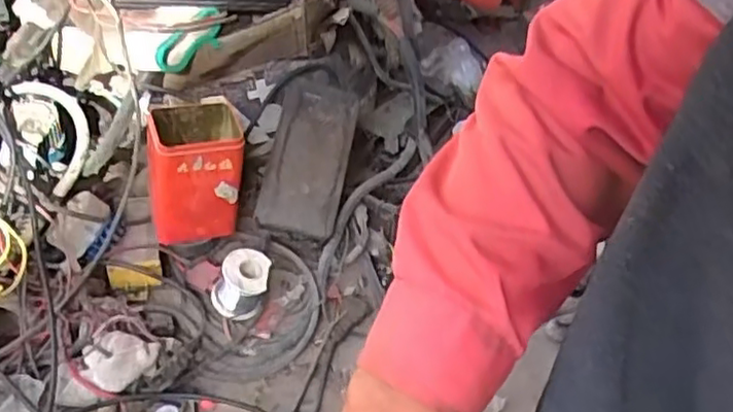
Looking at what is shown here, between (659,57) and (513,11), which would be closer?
(659,57)

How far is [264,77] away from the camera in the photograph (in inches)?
34.02

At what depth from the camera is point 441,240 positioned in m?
0.377

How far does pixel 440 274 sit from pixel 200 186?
43.4cm

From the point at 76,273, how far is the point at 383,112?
47.7 centimetres

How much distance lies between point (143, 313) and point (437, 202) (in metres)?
0.437

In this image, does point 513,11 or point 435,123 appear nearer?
point 435,123

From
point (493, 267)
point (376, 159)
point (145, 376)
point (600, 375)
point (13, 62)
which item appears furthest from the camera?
point (376, 159)

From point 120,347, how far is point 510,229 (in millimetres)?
443

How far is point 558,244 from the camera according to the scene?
1.240 feet

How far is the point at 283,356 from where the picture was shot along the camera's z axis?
0.721 metres

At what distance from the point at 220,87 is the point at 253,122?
62mm

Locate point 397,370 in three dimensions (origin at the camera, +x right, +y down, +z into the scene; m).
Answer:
(0.016, 0.084, 0.358)

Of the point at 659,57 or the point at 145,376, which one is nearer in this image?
the point at 659,57

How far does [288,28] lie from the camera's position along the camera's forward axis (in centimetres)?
78.9

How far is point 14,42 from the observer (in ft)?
2.401

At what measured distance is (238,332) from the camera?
0.740 metres

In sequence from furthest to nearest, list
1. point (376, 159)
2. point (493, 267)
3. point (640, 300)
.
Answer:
point (376, 159) → point (493, 267) → point (640, 300)

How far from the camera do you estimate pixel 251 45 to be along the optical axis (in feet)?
2.568

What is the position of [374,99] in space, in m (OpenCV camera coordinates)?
(0.011, -0.153, 1.008)

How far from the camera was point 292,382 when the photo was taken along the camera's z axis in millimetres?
704

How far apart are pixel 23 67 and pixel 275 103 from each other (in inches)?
11.39

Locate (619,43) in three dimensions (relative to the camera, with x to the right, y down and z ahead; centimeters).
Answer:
(12.8, -8.2, 35.6)
